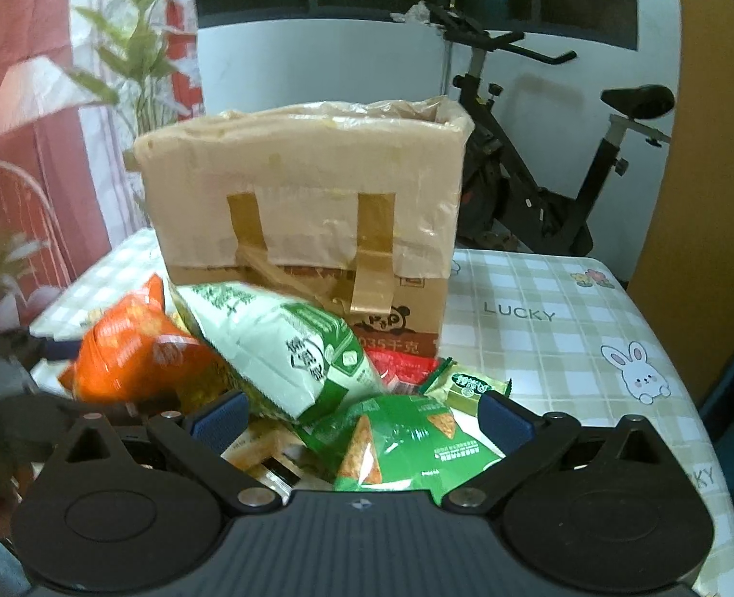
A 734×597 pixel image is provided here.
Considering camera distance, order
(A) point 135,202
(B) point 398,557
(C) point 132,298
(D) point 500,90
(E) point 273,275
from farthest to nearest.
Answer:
1. (D) point 500,90
2. (A) point 135,202
3. (E) point 273,275
4. (C) point 132,298
5. (B) point 398,557

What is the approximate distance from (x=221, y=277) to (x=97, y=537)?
0.311 metres

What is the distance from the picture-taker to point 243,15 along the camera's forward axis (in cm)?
92.7

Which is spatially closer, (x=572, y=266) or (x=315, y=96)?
(x=572, y=266)

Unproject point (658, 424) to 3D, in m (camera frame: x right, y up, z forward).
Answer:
(0.283, -0.119, 0.246)

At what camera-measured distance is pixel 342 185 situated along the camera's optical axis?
0.821ft

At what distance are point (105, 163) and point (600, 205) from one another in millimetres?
1480

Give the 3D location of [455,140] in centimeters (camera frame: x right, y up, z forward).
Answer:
(6.0, 10.7, 22.2)

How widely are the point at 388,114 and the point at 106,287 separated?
488mm

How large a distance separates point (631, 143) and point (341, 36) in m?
1.115

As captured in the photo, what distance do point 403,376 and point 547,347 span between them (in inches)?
6.41

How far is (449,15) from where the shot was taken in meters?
0.971

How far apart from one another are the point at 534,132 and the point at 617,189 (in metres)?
0.413

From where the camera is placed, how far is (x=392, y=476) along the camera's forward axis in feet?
0.581

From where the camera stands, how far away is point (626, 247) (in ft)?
3.474

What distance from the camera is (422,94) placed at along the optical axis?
4.671 ft

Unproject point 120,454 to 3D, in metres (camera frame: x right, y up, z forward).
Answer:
(-0.052, -0.033, 0.057)

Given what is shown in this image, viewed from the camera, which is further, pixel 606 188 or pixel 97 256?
pixel 606 188

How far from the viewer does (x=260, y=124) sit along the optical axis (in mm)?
228

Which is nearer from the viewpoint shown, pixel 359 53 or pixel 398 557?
pixel 398 557

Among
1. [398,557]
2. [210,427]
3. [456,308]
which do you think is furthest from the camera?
[456,308]

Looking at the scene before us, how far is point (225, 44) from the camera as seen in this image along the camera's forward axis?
0.895 m

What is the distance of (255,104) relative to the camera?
1.074 m
